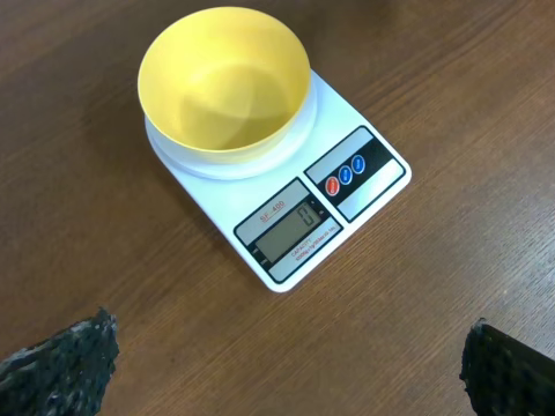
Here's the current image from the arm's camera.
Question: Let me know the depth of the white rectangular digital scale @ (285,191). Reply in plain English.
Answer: Measured from the camera, the white rectangular digital scale @ (285,191) is 29.8 cm away.

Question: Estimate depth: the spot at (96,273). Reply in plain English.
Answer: The z-distance from the camera to the spot at (96,273) is 30.6 cm.

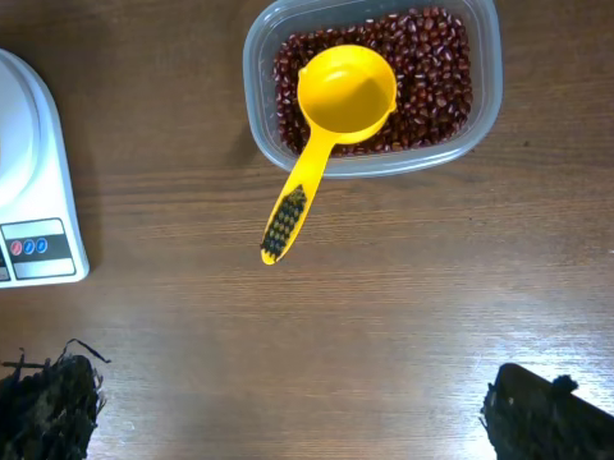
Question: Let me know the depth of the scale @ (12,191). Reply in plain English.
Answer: Measured from the camera, the scale @ (12,191) is 35.8 cm away.

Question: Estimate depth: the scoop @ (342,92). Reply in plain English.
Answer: The z-distance from the camera to the scoop @ (342,92) is 28.2 cm.

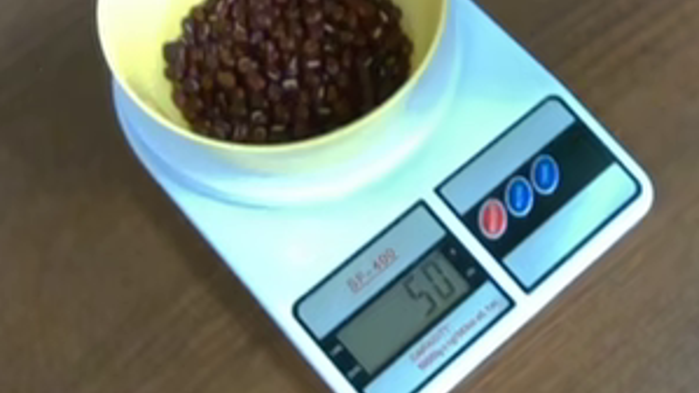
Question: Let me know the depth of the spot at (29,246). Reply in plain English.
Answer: Measured from the camera, the spot at (29,246) is 33.2 cm away.

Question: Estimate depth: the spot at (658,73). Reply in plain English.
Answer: The z-distance from the camera to the spot at (658,73) is 34.2 cm.

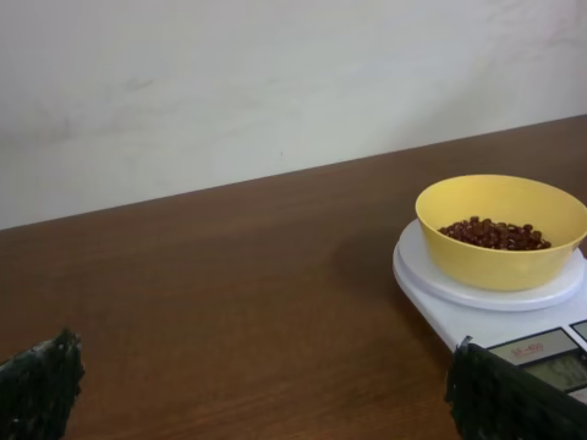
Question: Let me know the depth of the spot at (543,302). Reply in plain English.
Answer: Measured from the camera, the spot at (543,302) is 29.5 cm away.

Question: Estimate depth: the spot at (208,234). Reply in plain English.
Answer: The z-distance from the camera to the spot at (208,234) is 49.4 cm.

